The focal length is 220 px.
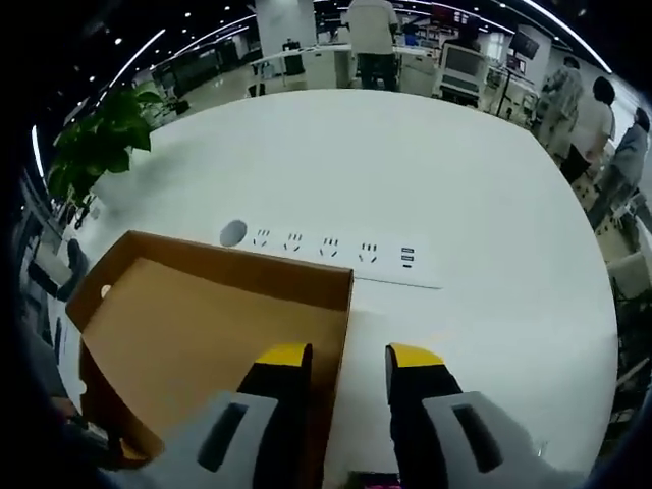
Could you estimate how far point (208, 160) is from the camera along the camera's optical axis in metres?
0.364

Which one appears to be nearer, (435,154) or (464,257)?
(464,257)

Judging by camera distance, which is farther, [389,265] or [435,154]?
[435,154]

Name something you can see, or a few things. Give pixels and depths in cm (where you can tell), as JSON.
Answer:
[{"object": "potted plant", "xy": [97, 143]}, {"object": "box wall", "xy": [341, 326]}, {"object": "white power strip", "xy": [332, 250], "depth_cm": 23.0}]

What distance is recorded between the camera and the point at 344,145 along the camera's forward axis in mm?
341

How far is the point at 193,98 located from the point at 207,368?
6.074 m

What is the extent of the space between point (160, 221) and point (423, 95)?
2.790 m

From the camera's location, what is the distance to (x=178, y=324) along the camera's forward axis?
0.146m

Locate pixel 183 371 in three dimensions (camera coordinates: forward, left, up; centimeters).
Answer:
(12.4, 13.7, -10.5)

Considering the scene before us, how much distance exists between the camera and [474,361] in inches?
6.18

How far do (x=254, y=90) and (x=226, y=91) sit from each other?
59.93 inches

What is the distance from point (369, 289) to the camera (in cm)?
20.4

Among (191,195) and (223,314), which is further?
(191,195)

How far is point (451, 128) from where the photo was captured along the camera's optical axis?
38.4cm

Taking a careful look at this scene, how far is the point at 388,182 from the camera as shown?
283 millimetres

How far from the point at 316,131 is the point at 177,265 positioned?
13.41 inches

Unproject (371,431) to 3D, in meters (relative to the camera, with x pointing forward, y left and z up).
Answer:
(0.133, -0.024, -0.156)

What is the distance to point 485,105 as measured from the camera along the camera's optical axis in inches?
89.14
